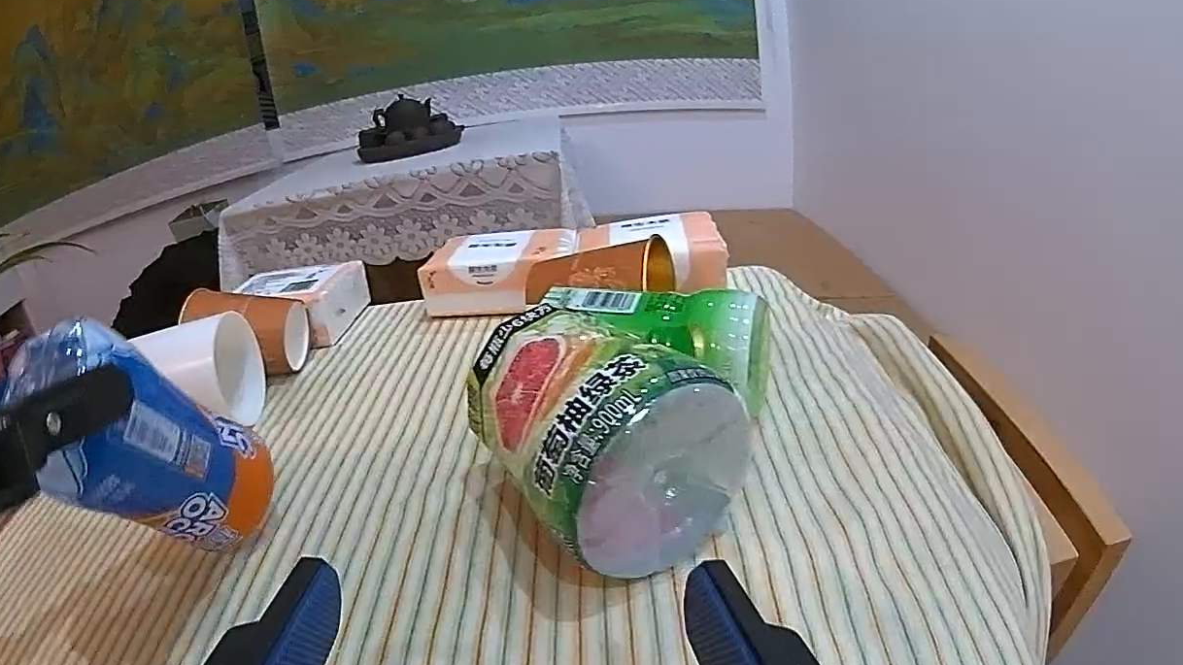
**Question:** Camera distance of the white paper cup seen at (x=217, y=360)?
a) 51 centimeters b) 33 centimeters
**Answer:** b

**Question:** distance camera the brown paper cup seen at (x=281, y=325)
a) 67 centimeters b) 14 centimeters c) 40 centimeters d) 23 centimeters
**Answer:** c

